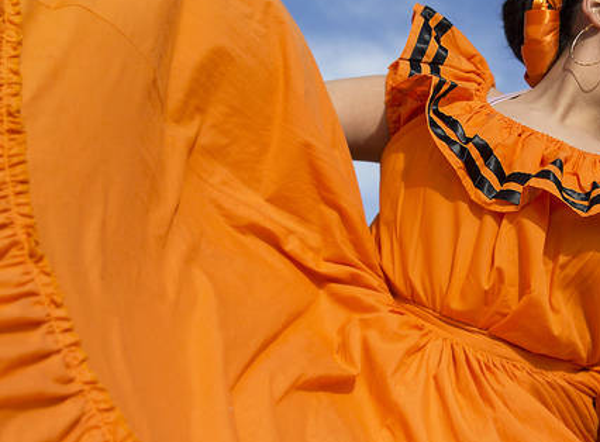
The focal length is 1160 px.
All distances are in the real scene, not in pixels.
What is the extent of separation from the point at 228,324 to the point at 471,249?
63cm

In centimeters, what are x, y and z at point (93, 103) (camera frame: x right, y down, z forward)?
(-28, -16, 162)

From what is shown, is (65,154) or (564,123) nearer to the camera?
(65,154)

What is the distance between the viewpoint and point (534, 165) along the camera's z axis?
2.29 meters

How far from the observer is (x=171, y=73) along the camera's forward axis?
5.98 ft

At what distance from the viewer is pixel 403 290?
7.38ft

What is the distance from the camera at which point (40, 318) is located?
144 centimetres

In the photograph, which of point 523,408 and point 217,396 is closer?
point 217,396

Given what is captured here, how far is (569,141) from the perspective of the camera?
2.43 meters

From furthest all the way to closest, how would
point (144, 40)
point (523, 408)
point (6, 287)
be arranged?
point (523, 408) > point (144, 40) > point (6, 287)

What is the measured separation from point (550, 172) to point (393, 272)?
1.19ft

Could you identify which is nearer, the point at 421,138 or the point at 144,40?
the point at 144,40

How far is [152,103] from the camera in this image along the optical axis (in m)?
1.74

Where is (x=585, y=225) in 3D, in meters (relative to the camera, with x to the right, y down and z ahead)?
(0.56, 0.01, 2.24)

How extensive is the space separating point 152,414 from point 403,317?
784 mm

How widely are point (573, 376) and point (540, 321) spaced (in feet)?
0.58

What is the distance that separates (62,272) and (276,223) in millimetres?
566

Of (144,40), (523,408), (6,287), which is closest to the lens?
(6,287)

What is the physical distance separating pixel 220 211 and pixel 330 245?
0.25m

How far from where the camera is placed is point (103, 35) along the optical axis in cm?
166

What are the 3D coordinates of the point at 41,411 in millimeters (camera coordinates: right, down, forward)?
(-301, 223, 1377)

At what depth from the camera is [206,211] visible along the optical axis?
1.90 meters

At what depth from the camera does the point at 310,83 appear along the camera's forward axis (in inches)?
81.6
